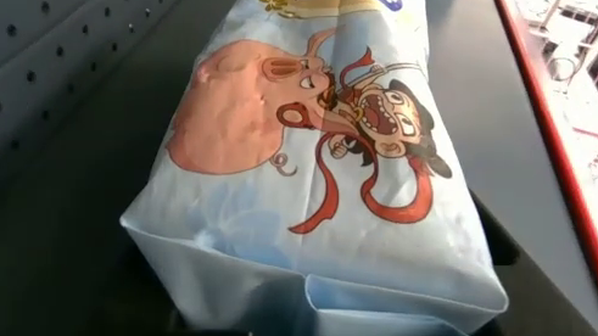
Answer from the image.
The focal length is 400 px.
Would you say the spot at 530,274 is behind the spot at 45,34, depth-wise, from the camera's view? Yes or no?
no

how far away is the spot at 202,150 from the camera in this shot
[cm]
7.7 cm

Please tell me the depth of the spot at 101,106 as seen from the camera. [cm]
23.5 cm

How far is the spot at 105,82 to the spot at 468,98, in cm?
25.4 cm

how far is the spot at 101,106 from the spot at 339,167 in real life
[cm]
20.6 cm

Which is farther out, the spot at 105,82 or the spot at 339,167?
the spot at 105,82

